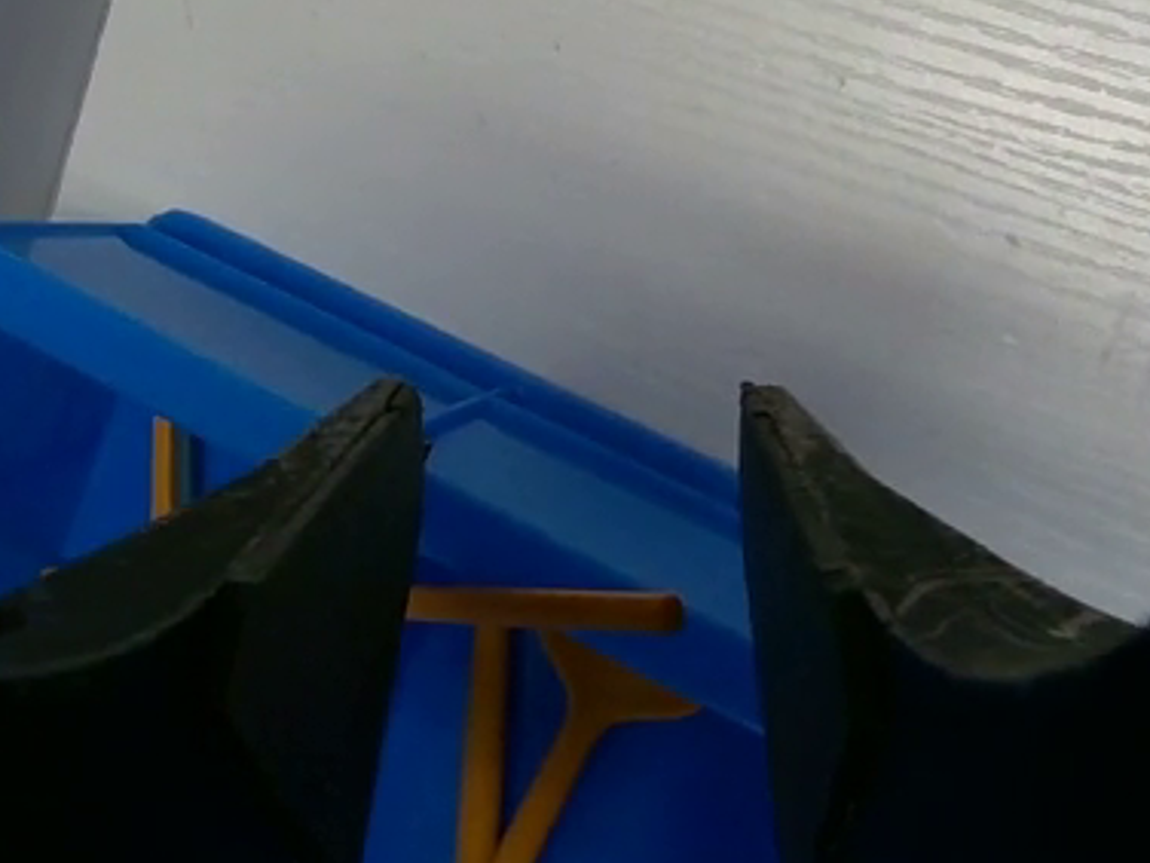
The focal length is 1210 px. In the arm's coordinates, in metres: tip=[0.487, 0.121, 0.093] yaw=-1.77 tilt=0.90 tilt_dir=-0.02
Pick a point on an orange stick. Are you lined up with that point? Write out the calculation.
Orange stick: pixel (649, 613)
Spot straight below the gripper: (686, 360)
Offset right in the image: about 0.011 m (measured in the arm's xy plane; from this camera angle, the point appears left of the landing spot)
Offset up in the image: about -0.023 m
Image right, in the arm's axes = (cos(yaw), sin(yaw)) = (cos(-1.77), sin(-1.77)) = (-0.198, -0.980)
Image up, in the arm's axes = (-sin(yaw), cos(yaw)) = (0.980, -0.198)
Move = offset right * image right + offset up * image up = 0.011 * (-0.198, -0.980) + (-0.023) * (0.980, -0.198) = (-0.025, -0.006) m
Goal = tip + move = (0.487, 0.121) + (-0.025, -0.006) = (0.462, 0.115) m
Length of the move = sqrt((-0.025)^2 + (-0.006)^2) = 0.026 m
Lined up (within 0.02 m)? 0.026 >= 0.02, so no
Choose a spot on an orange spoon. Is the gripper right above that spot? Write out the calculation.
Orange spoon: pixel (607, 693)
Spot straight below the gripper: (686, 360)
Offset right in the image: about -0.013 m
Offset up in the image: about -0.062 m
Image right, in the arm's axes = (cos(yaw), sin(yaw)) = (cos(-1.77), sin(-1.77)) = (-0.198, -0.980)
Image up, in the arm's axes = (-sin(yaw), cos(yaw)) = (0.980, -0.198)
Move = offset right * image right + offset up * image up = -0.013 * (-0.198, -0.980) + (-0.062) * (0.980, -0.198) = (-0.058, 0.025) m
Goal = tip + move = (0.487, 0.121) + (-0.058, 0.025) = (0.429, 0.146) m
Length of the move = sqrt((-0.058)^2 + 0.025^2) = 0.063 m
Lined up (within 0.02 m)? 0.063 >= 0.02, so no
